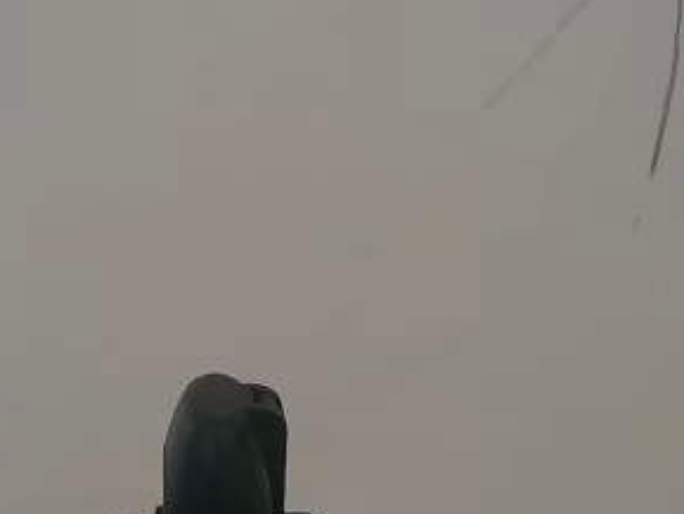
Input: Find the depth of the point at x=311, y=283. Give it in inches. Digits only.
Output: 19.6
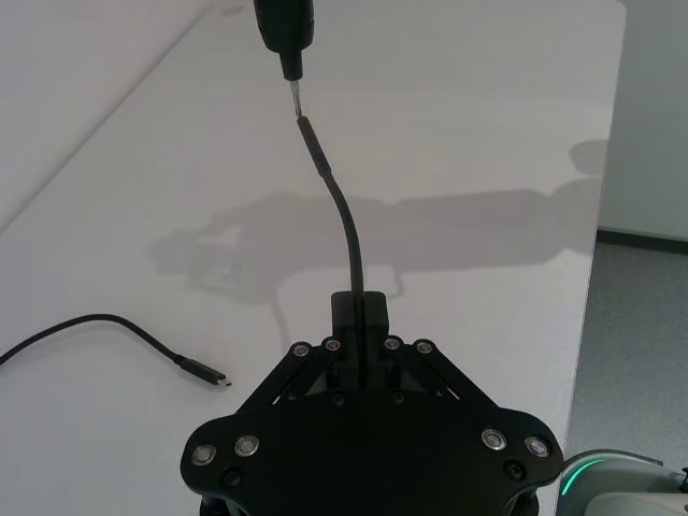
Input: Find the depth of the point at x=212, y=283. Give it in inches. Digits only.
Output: 12.8
